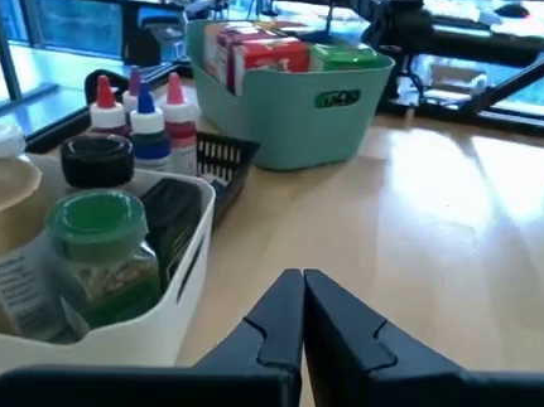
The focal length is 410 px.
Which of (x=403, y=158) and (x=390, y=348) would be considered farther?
(x=403, y=158)

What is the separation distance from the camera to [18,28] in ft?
11.558

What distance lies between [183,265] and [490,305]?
0.816ft

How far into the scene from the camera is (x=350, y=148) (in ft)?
1.647

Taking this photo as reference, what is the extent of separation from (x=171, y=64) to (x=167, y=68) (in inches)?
0.99

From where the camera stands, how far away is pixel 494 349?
28.6cm

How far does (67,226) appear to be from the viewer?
18.5cm

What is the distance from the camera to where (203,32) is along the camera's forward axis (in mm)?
547

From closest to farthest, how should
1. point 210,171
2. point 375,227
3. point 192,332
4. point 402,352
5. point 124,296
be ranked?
point 402,352 < point 124,296 < point 192,332 < point 375,227 < point 210,171

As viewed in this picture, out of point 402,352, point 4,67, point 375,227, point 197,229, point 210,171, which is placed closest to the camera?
point 402,352

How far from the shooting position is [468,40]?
112.0 centimetres

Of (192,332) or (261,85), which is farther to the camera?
(261,85)

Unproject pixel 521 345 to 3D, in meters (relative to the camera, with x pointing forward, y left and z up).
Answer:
(0.292, -0.179, -0.102)

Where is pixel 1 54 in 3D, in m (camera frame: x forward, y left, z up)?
(2.549, 1.714, 0.944)

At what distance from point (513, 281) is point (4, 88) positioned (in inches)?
130.15

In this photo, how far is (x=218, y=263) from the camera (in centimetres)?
33.6

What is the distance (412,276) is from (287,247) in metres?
0.108

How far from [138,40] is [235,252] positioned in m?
3.355

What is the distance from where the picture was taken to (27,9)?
3410mm

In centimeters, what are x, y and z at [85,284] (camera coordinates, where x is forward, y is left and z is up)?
(18.7, 8.8, -3.8)

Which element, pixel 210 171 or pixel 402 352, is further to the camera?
pixel 210 171

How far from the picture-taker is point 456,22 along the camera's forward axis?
1210 millimetres

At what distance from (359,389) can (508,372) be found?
27.3cm
